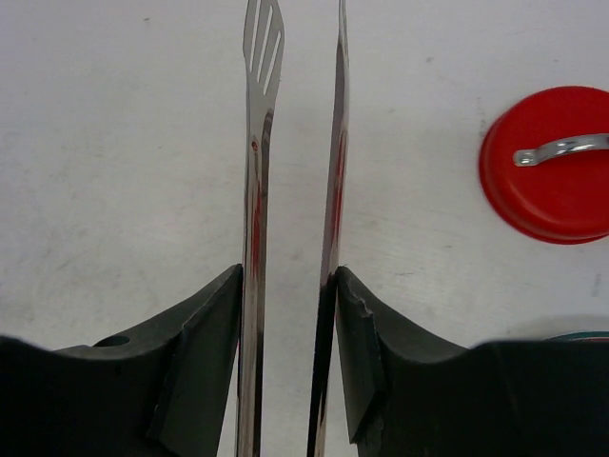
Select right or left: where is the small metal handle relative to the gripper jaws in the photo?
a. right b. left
a. right
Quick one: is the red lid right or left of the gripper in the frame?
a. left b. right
b. right
